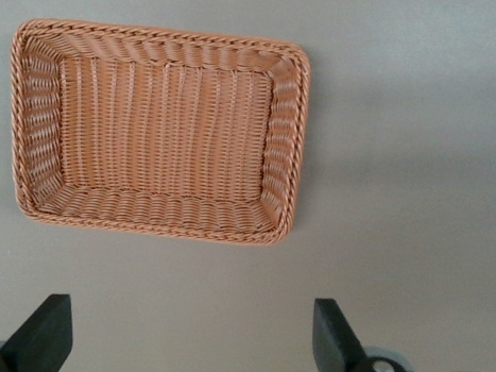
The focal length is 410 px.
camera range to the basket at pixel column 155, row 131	545 mm
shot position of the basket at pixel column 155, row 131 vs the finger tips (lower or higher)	higher
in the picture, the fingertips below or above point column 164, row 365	above
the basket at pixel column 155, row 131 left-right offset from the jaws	74 mm left
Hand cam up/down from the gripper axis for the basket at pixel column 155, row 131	up
